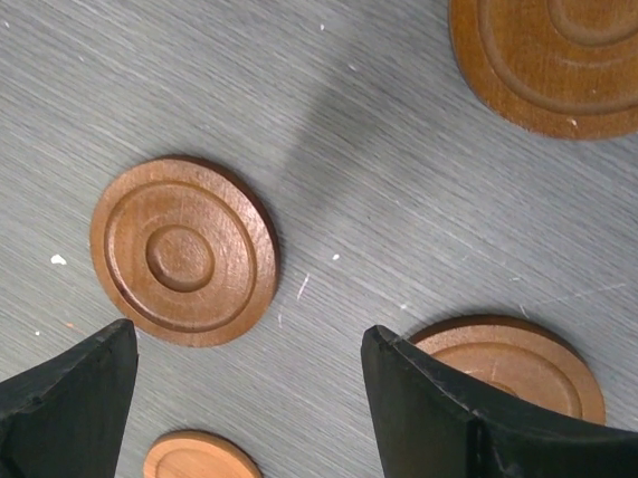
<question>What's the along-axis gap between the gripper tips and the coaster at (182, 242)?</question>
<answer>Around 101 millimetres forward.</answer>
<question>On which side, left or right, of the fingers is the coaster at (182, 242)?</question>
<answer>Hmm, left.</answer>
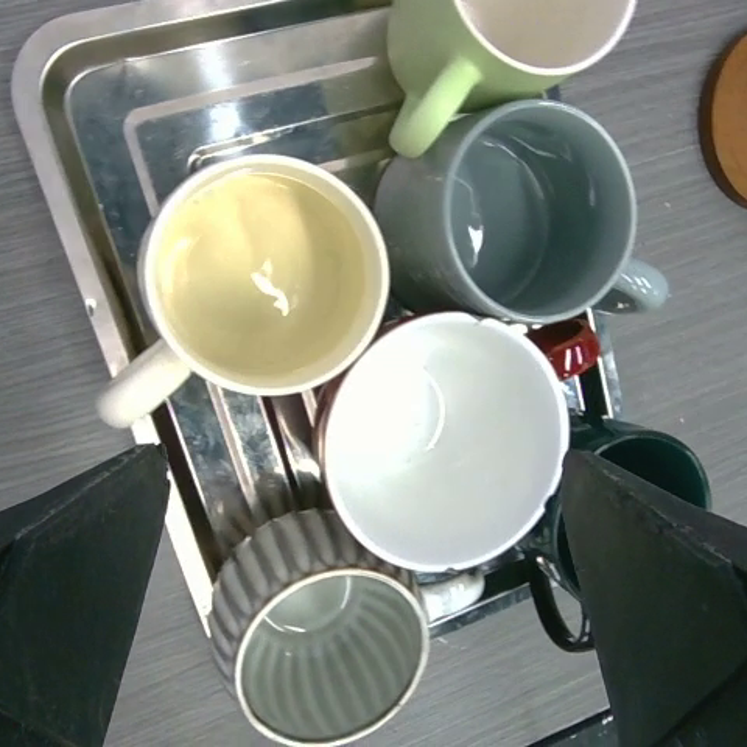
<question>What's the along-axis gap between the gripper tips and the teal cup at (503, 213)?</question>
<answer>Around 215 millimetres forward.</answer>
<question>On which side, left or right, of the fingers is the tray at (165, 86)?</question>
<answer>Hmm, left.</answer>
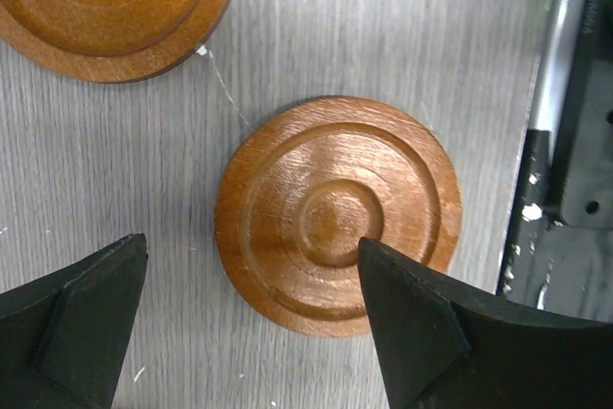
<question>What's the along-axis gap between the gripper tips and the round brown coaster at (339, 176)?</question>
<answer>Around 33 millimetres forward.</answer>
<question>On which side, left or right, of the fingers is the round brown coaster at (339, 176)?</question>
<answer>Hmm, right.</answer>
